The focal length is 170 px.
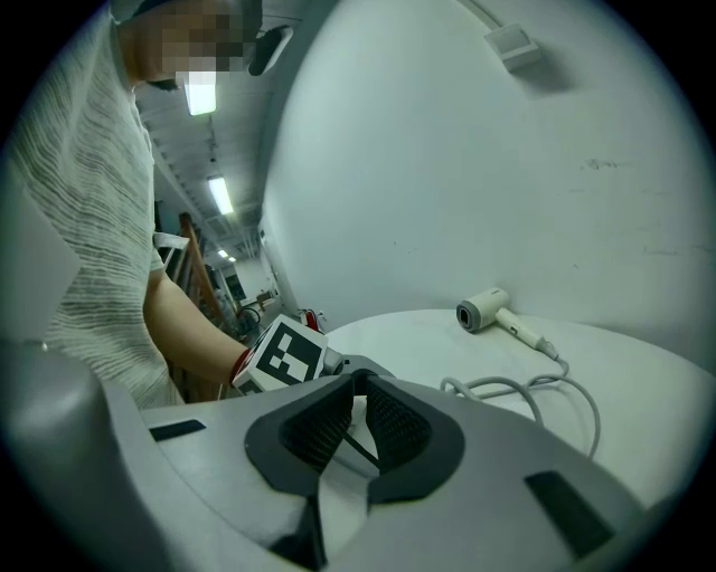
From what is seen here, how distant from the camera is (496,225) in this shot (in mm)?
302

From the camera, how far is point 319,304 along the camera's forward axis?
1605 millimetres

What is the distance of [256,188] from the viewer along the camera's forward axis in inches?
90.16

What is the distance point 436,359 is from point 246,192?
3.283m

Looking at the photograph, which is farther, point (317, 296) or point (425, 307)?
point (317, 296)

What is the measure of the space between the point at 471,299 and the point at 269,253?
3371mm

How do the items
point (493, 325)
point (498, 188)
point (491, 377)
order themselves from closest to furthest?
1. point (491, 377)
2. point (498, 188)
3. point (493, 325)

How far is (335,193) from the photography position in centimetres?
75.1

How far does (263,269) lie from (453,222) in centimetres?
451.4

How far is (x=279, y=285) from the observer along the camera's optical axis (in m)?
3.301

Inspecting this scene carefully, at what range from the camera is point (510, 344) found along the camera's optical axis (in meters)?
0.253

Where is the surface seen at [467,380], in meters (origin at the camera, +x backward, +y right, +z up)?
(-0.230, 0.178, -0.156)

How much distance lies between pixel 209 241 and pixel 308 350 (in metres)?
4.469

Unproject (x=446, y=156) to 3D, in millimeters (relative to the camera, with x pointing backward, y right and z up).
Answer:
(-322, 212, 312)

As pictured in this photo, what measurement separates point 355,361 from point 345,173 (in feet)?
2.357

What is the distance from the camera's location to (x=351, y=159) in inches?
22.53

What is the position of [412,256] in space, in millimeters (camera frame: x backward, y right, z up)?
(-537, 175, 98)

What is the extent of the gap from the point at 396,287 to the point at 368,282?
0.596 ft

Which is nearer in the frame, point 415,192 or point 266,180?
point 415,192

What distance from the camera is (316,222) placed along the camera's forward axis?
3.408 ft

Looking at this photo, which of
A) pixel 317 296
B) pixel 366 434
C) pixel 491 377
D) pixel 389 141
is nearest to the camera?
pixel 366 434

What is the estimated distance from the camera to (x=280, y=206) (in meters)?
1.586

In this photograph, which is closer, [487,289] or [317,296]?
[487,289]
